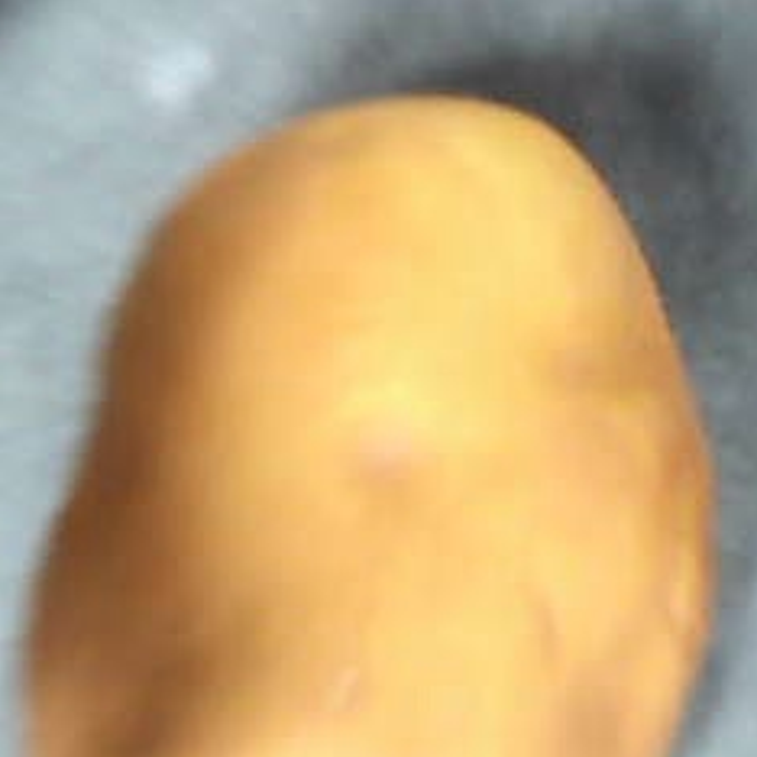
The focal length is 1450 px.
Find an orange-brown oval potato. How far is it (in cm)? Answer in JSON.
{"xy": [376, 590], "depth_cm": 11.9}
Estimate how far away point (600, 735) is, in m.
0.12
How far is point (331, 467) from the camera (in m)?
0.12
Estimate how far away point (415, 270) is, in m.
0.13
